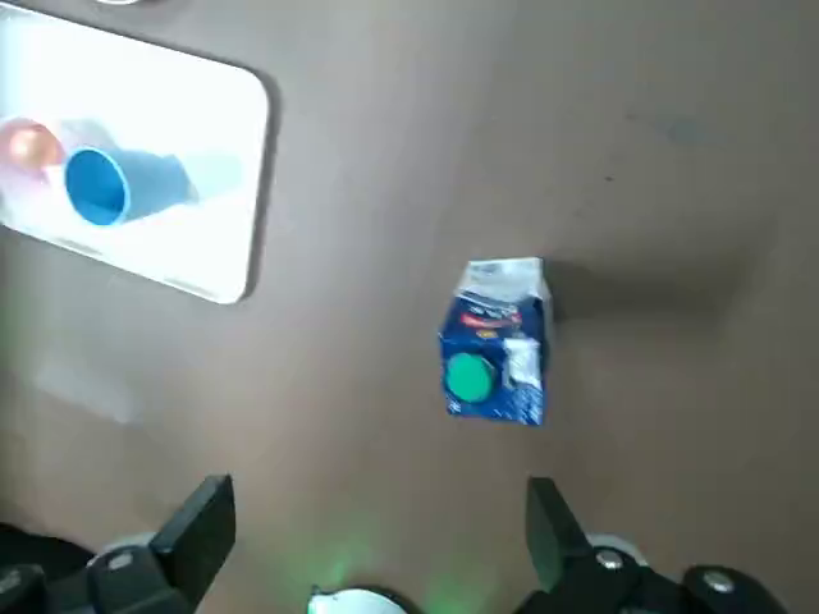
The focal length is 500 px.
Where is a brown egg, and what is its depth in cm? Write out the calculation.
Location: (35, 147)
Opposite edges: (28, 126), (40, 168)
Apparent span = sqrt((40 - 28)**2 + (168 - 126)**2) = 44 px
Real span ~ 5.0 cm
Depth = focal length * real span / apparent span = 500 * 5.0 / 44 = 56.8 cm
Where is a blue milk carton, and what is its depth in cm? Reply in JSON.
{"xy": [493, 335], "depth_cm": 30.9}
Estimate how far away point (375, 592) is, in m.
0.703
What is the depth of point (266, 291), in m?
0.591
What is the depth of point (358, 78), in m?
0.488
